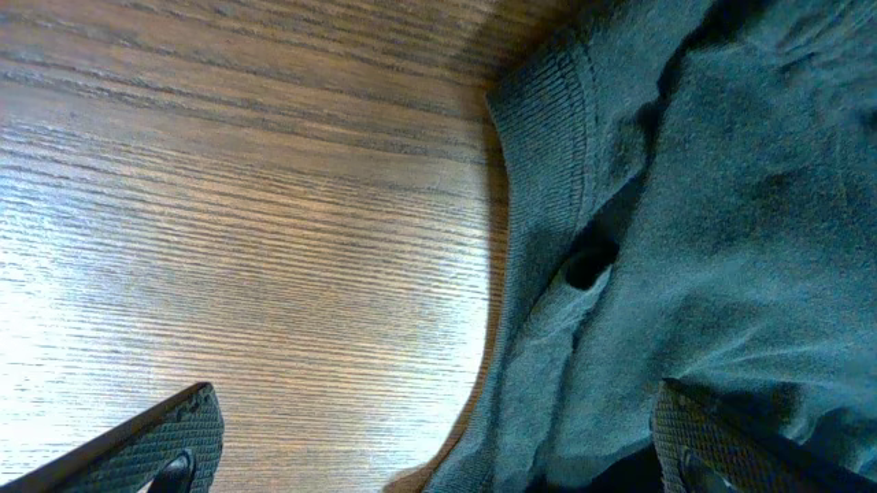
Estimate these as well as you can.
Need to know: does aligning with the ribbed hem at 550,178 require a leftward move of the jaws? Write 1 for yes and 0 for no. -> 0
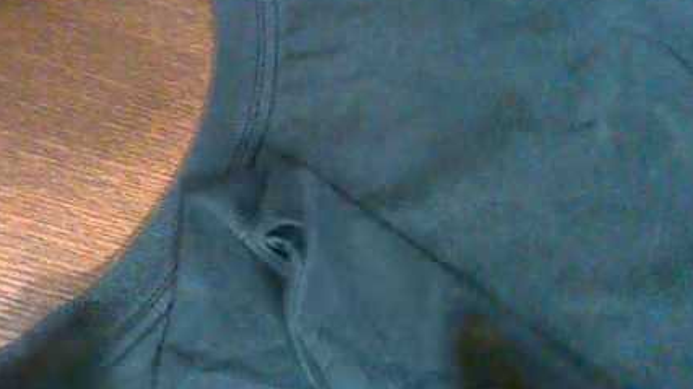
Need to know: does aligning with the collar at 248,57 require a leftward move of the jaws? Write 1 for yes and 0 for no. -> 1
